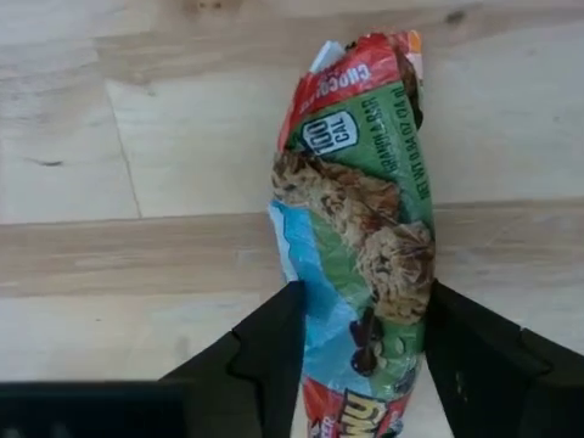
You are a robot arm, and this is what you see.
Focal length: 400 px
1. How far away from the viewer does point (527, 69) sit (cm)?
Maybe 9.0 cm.
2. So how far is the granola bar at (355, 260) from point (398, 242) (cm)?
About 1.1 cm.
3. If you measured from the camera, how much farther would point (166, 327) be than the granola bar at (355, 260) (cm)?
Roughly 4.5 cm farther from the camera.
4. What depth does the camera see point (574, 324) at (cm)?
It's roughly 11.3 cm from the lens.
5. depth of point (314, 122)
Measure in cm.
Close to 8.6 cm.
